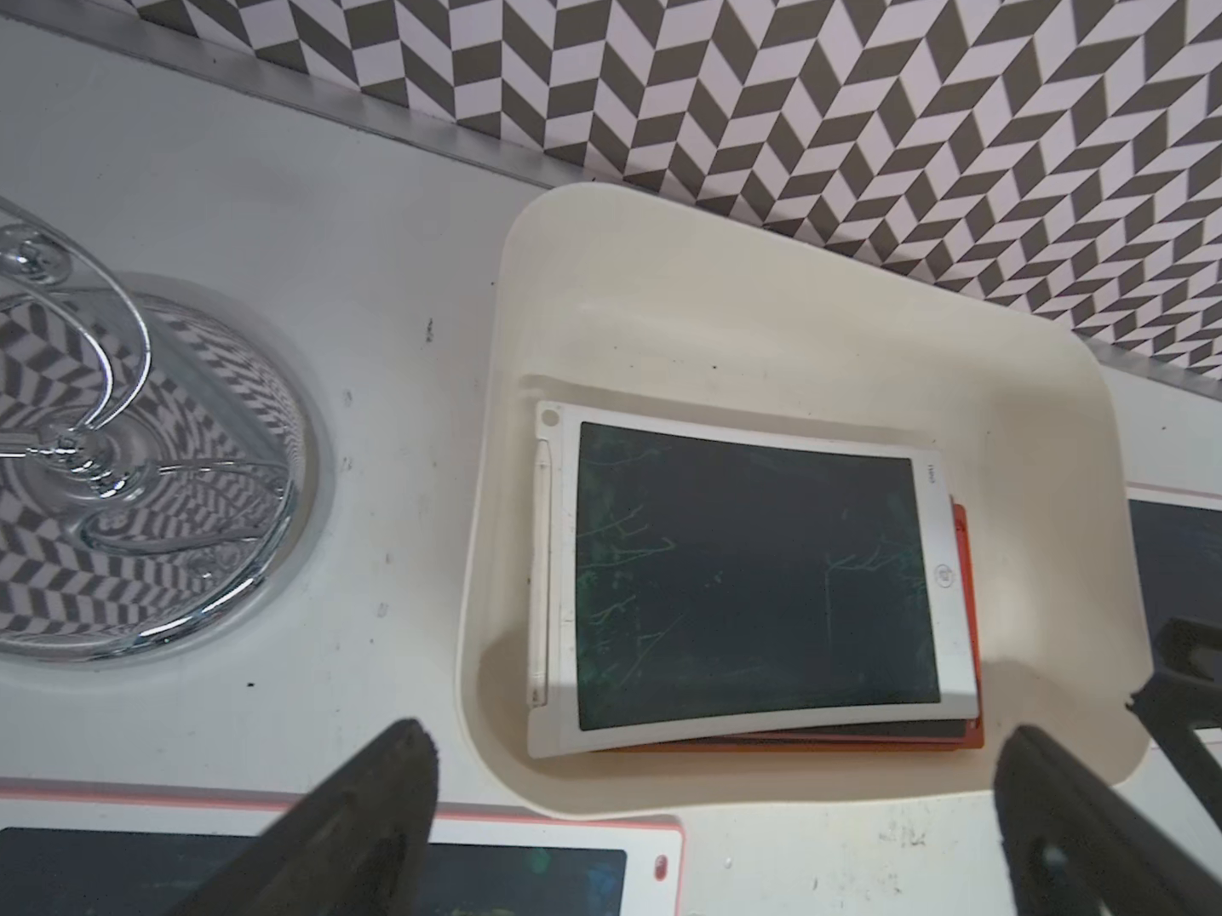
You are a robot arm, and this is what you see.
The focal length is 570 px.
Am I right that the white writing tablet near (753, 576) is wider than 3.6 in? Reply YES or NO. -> YES
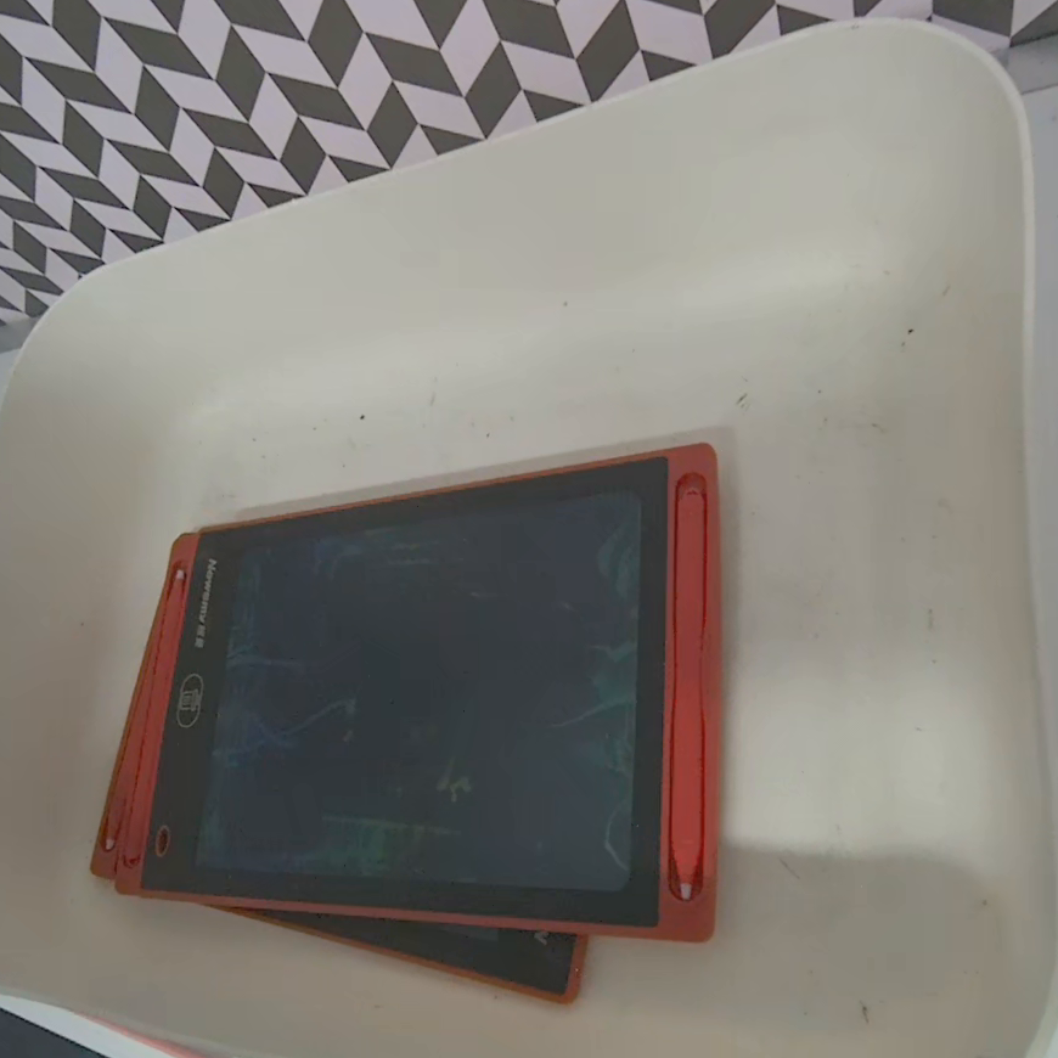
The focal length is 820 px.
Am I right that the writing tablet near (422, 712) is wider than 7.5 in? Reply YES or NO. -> NO
